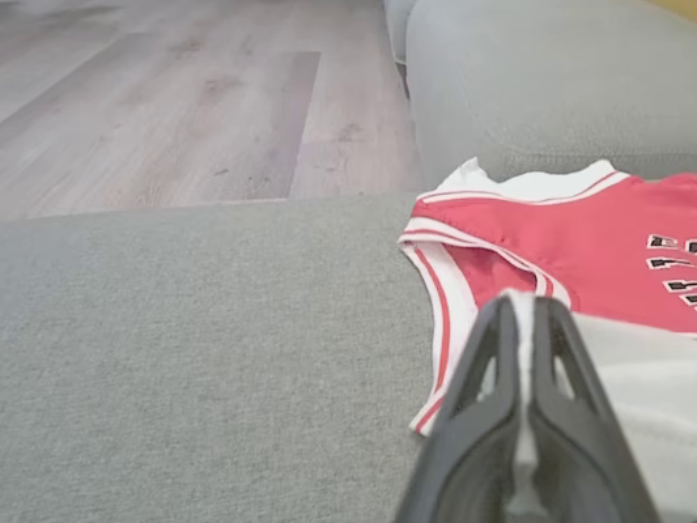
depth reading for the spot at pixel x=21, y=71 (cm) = 221.3
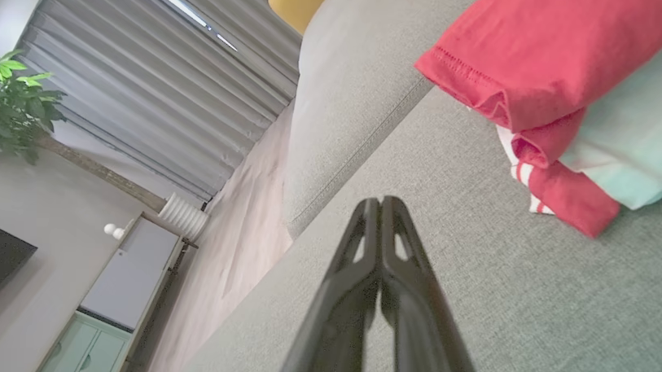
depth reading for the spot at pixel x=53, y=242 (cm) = 286.1
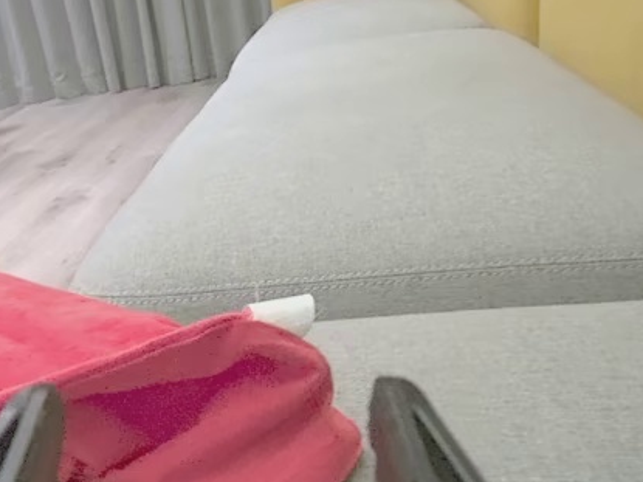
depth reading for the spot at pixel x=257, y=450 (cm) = 24.9
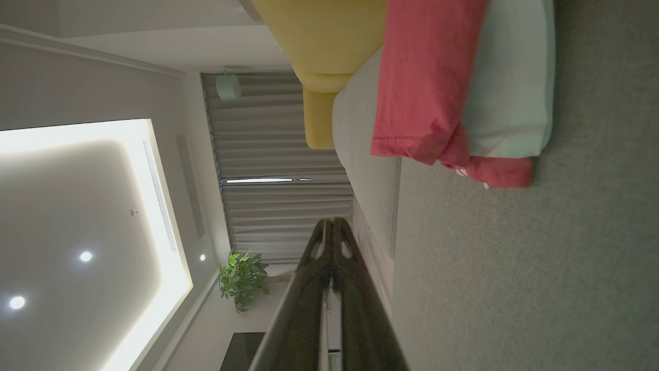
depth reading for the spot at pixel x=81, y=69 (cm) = 189.4
